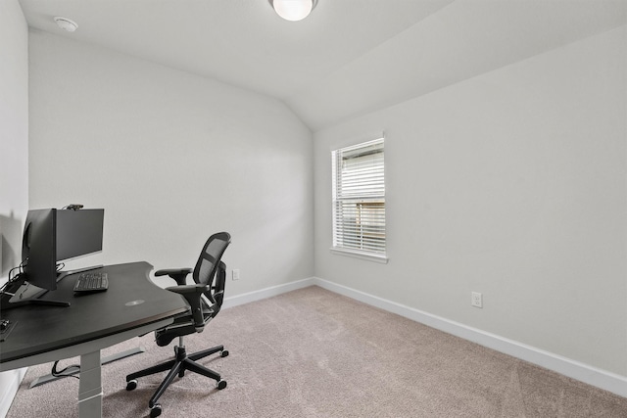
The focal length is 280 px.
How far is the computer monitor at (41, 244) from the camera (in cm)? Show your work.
Endpoints: (40, 209), (40, 288)
True size ≈ 37.6 cm
Apparent size = 288 - 209 = 79 px
Distance from the camera = focal length · true size / apparent size = 280 · 37.6 / 79 = 133.3 cm
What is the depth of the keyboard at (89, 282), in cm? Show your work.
Endpoints: (75, 285), (108, 283)
True size ≈ 20.9 cm
Apparent size = √((108 - 75)² + (285 - 283)²) = 33 px
Distance from the camera = focal length · true size / apparent size = 280 · 20.9 / 33 = 177.3 cm
